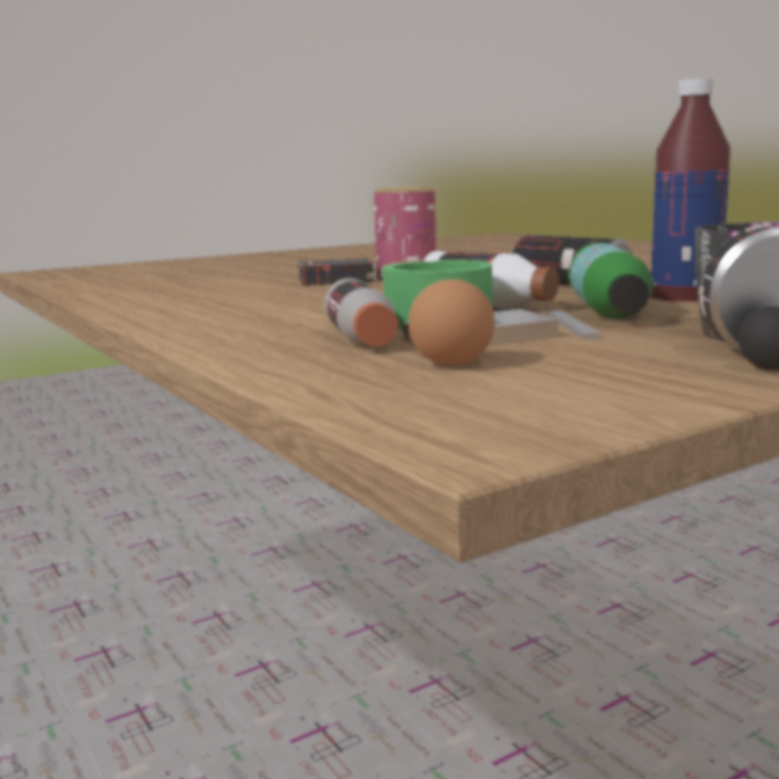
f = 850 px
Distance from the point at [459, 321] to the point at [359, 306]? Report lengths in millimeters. 106
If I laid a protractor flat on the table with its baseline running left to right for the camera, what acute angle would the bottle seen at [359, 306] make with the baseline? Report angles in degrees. 77
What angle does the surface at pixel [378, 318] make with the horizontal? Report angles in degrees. 90
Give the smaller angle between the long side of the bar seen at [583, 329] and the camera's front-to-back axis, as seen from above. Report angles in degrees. 3
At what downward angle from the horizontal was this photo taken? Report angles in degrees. 14
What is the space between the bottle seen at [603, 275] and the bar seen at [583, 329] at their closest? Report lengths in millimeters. 18
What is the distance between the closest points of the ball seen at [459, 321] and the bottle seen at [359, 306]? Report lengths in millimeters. 29
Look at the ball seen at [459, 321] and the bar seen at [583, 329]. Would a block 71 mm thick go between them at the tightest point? Yep
